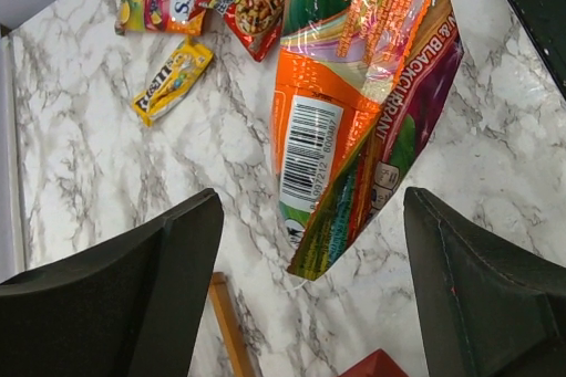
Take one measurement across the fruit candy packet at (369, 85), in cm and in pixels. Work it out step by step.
Physical size ≈ 6.1 cm
Endpoints: (277, 75), (446, 94)
Apparent size = √((446 - 277)² + (94 - 75)²) = 170 px
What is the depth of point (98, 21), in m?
0.664
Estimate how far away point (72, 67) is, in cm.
66.4
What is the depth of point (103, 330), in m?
0.072
